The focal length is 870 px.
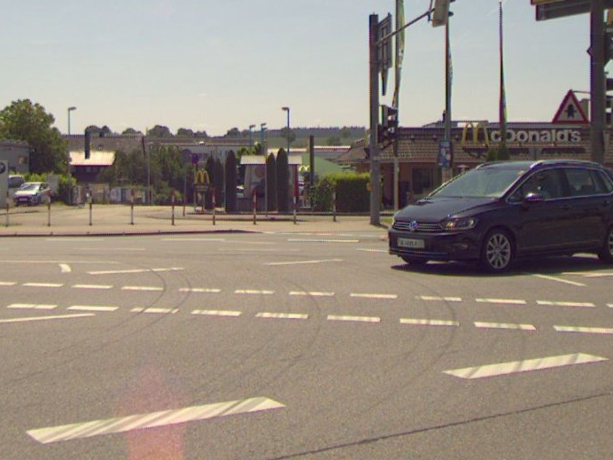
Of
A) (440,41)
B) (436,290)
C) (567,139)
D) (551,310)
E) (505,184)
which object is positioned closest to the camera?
(551,310)

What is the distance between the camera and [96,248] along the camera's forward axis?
15.6 meters

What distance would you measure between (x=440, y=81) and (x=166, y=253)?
16.1 metres

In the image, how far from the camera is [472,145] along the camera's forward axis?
48720 millimetres

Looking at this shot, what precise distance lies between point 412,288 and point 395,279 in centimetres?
82

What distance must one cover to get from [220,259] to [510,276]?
4185 mm

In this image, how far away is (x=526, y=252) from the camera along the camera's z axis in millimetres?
13596

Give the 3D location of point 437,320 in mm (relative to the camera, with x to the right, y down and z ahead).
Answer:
(1122, 752, 8122)

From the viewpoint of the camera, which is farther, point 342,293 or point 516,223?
point 516,223

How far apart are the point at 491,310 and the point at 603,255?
244 inches

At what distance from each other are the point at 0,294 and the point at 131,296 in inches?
57.4

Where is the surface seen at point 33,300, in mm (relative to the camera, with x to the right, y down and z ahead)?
(-2782, 694, 8662)

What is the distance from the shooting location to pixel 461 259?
13.6m

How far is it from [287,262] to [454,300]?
3.88m

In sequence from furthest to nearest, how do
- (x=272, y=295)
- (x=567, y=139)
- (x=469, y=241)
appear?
(x=567, y=139) → (x=469, y=241) → (x=272, y=295)

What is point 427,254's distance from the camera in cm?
1428

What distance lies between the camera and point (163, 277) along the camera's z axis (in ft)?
36.1

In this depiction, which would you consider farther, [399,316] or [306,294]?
[306,294]

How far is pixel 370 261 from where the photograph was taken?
13.1 m

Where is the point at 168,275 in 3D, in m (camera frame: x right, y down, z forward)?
(-1.78, 0.56, 11.14)

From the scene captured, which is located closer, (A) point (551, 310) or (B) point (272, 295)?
(A) point (551, 310)

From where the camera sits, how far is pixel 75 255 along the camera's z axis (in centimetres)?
1389

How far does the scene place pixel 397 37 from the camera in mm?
38897
